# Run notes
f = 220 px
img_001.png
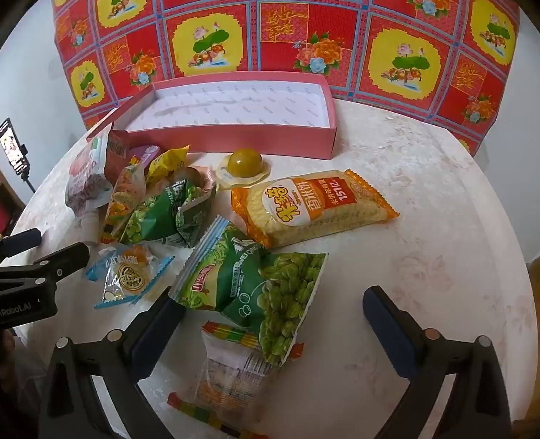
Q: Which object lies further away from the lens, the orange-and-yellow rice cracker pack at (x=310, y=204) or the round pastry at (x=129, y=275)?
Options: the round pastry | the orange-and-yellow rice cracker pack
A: the orange-and-yellow rice cracker pack
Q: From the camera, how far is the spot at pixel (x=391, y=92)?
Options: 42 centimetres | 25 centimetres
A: 25 centimetres
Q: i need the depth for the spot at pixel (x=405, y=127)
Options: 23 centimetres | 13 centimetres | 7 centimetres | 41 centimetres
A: 23 centimetres
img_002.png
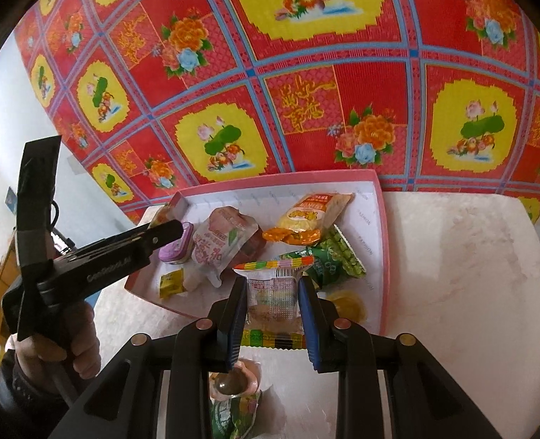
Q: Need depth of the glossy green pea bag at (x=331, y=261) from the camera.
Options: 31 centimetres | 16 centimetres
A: 16 centimetres
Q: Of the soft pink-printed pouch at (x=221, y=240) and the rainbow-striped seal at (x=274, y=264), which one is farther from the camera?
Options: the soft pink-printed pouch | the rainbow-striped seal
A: the soft pink-printed pouch
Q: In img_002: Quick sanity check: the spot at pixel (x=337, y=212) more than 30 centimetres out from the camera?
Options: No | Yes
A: No
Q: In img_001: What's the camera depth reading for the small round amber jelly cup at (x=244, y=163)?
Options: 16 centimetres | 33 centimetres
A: 16 centimetres
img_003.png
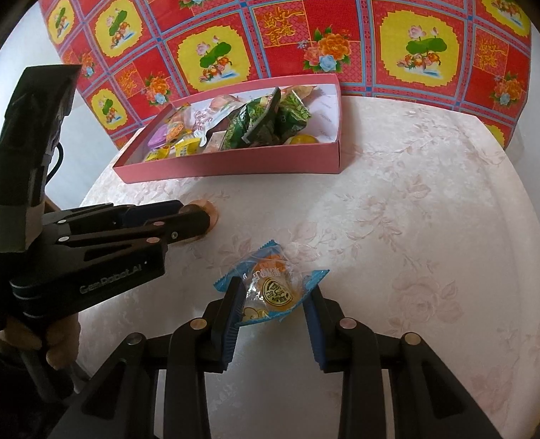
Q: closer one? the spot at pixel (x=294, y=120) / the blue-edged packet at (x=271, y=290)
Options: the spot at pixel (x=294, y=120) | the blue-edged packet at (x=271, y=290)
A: the blue-edged packet at (x=271, y=290)
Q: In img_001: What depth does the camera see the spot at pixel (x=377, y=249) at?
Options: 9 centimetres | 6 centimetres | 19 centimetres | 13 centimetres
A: 13 centimetres
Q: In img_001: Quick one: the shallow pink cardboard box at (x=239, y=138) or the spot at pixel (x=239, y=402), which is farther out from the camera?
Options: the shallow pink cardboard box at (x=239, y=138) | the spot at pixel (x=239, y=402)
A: the shallow pink cardboard box at (x=239, y=138)
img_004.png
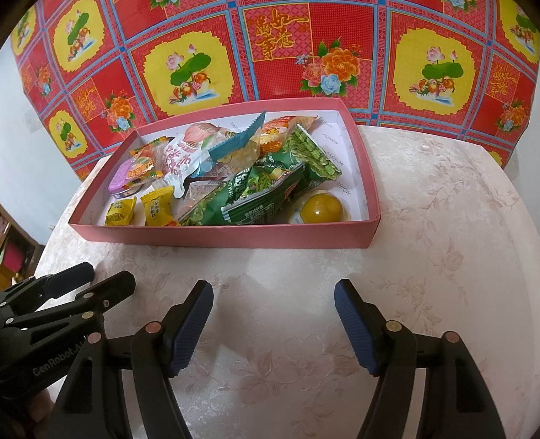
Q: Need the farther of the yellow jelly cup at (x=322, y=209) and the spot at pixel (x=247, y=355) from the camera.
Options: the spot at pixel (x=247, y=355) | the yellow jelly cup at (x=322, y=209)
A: the yellow jelly cup at (x=322, y=209)
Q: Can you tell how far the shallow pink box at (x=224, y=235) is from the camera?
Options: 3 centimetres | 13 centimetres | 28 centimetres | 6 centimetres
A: 13 centimetres
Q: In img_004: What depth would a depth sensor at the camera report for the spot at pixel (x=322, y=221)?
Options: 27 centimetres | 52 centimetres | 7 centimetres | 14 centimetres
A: 14 centimetres
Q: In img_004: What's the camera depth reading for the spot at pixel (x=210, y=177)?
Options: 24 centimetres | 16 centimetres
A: 16 centimetres
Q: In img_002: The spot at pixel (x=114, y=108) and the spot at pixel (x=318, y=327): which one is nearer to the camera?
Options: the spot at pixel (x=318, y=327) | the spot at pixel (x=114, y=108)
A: the spot at pixel (x=318, y=327)
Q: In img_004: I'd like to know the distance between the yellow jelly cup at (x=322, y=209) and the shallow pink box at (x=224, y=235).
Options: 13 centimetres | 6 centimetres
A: 6 centimetres
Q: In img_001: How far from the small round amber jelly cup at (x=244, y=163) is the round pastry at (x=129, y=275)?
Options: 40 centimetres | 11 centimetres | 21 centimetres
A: 11 centimetres
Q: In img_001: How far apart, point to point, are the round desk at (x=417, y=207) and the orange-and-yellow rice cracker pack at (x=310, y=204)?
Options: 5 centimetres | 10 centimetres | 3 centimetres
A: 10 centimetres
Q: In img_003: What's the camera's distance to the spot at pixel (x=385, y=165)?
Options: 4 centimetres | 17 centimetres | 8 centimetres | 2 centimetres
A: 17 centimetres
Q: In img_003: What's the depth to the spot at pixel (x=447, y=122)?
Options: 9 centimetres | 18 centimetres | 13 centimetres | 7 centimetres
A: 18 centimetres
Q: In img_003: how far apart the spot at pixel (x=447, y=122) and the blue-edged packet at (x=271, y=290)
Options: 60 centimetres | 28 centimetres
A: 28 centimetres
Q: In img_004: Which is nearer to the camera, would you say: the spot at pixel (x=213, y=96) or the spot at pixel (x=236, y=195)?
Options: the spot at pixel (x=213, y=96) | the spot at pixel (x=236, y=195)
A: the spot at pixel (x=236, y=195)
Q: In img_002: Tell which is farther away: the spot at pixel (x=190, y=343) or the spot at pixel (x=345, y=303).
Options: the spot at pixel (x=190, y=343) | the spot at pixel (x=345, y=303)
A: the spot at pixel (x=345, y=303)
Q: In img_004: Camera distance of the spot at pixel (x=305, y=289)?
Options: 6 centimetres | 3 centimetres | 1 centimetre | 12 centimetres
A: 12 centimetres
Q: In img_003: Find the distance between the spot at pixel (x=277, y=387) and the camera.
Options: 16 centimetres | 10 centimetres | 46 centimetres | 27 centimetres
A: 10 centimetres
